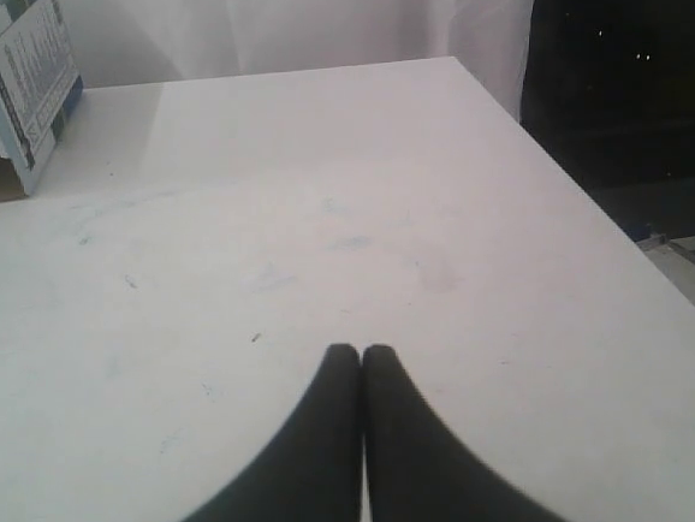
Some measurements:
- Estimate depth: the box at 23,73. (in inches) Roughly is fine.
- 19 inches
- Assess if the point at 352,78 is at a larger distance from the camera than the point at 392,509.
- yes
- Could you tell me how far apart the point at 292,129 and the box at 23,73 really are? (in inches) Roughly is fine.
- 9 inches
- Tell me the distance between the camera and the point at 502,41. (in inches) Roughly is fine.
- 29 inches
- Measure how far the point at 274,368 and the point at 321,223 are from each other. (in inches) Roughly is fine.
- 6 inches
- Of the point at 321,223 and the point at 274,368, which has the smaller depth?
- the point at 274,368
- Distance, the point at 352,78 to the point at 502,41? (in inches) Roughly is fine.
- 9 inches
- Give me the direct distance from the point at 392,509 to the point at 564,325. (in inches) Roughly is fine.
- 12 inches
